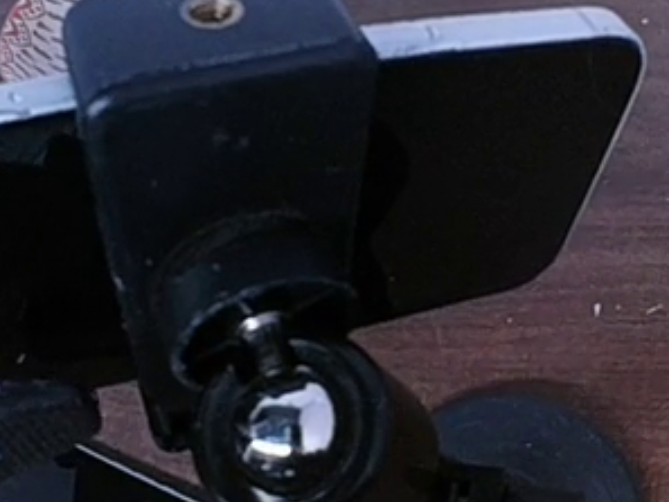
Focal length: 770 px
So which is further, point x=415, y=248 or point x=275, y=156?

point x=415, y=248

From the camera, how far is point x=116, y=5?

88 millimeters

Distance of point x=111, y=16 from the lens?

87 millimeters

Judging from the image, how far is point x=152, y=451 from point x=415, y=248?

241 millimeters

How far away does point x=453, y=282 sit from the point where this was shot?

144 millimeters

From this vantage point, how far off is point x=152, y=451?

331 millimeters

